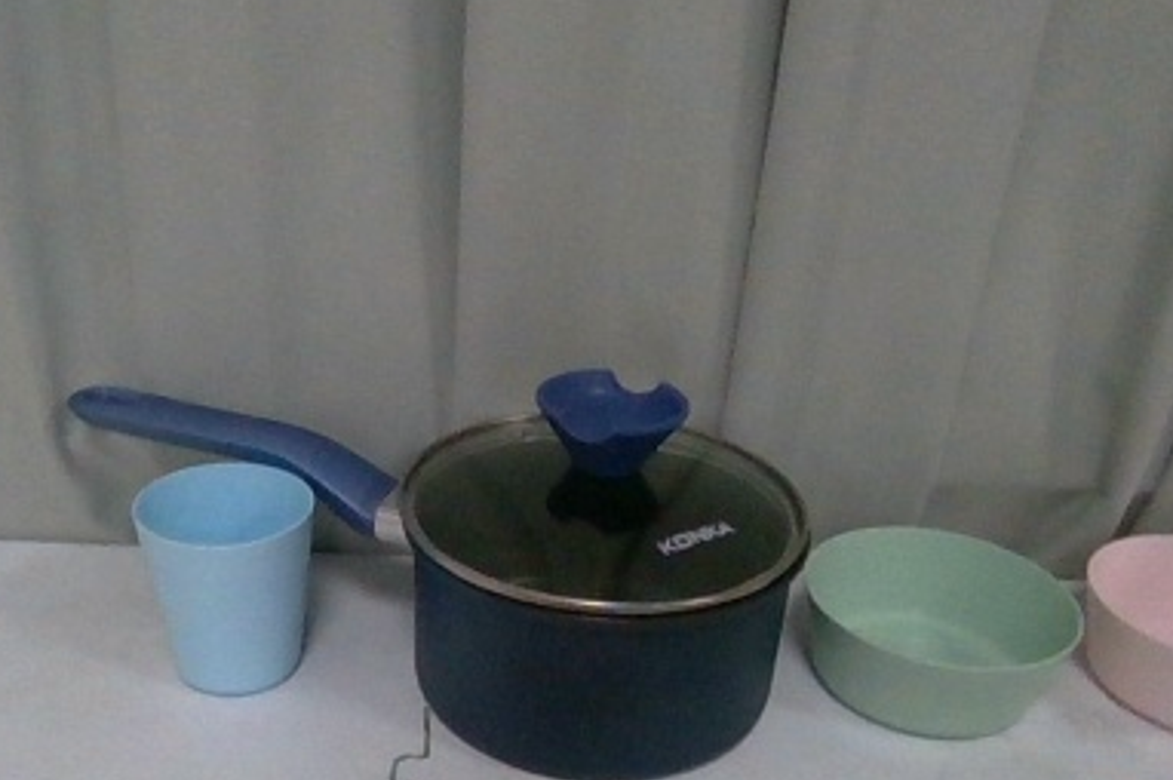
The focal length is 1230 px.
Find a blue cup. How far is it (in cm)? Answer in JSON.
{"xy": [198, 566], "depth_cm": 50.2}
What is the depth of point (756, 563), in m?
0.479
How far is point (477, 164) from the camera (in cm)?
50.9
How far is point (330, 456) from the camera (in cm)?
55.9
